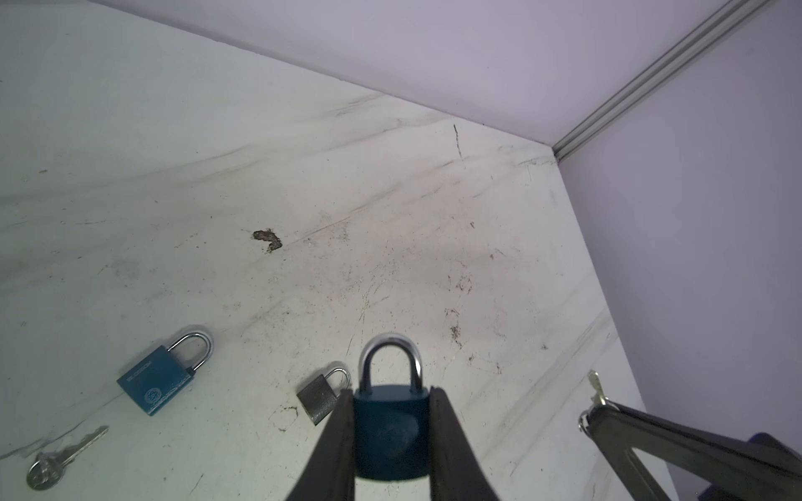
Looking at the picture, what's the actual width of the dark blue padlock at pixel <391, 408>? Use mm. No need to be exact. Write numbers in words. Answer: Twenty-three millimetres
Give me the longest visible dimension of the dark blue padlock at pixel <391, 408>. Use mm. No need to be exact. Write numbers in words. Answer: Forty-five millimetres
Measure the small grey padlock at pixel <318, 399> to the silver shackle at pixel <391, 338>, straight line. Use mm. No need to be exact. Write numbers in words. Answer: Two hundred four millimetres
